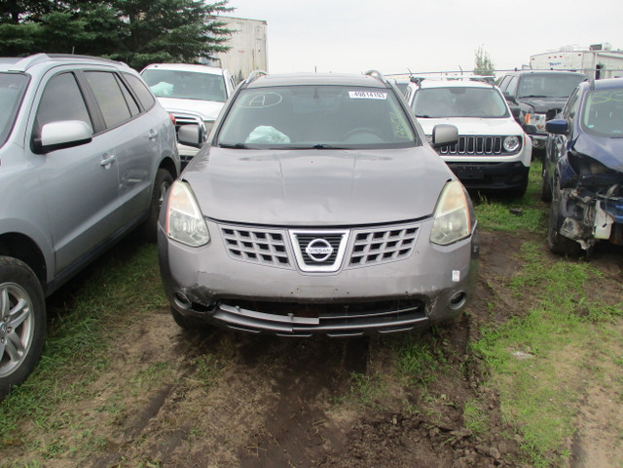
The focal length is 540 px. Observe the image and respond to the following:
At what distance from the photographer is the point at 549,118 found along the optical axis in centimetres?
748

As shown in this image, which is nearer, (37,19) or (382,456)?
(382,456)

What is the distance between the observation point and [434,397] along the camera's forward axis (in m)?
2.88

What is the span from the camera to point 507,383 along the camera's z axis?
2.99 metres

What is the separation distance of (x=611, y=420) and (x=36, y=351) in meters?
3.05

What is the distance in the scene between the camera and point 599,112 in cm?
550

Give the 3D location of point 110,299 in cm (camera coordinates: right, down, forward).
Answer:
(-150, 49, 405)

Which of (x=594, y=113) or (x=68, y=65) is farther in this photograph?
(x=594, y=113)

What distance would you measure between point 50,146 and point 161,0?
593 inches

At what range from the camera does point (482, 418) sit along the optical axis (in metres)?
2.70

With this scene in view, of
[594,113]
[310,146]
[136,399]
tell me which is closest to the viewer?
[136,399]

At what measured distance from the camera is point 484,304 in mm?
4023

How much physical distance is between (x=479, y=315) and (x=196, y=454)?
2.25 metres

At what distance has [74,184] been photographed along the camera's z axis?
3551 millimetres

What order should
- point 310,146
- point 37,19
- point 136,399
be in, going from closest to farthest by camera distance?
point 136,399 < point 310,146 < point 37,19

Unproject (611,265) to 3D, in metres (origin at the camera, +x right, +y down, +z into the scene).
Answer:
(2.67, 0.28, 4.83)

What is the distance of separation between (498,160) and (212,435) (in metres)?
5.63

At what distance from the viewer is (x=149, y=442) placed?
2516mm

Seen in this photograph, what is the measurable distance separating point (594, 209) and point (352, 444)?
3.25m

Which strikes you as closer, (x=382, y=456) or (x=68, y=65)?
(x=382, y=456)

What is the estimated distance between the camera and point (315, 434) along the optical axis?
8.46 feet

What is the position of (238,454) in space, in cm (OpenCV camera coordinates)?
(-33, 99, 244)

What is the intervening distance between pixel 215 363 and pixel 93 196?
1.54 meters
